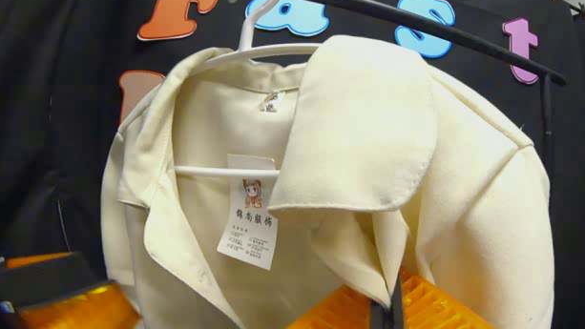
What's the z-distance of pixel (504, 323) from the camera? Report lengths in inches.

4.1 inches.

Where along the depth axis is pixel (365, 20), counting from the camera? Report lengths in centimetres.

78.8 centimetres.

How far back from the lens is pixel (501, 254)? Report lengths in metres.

0.114 metres.

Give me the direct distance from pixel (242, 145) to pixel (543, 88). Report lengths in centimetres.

42.7 centimetres.

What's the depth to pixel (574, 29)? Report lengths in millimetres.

788 millimetres.

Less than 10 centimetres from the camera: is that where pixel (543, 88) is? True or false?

False.

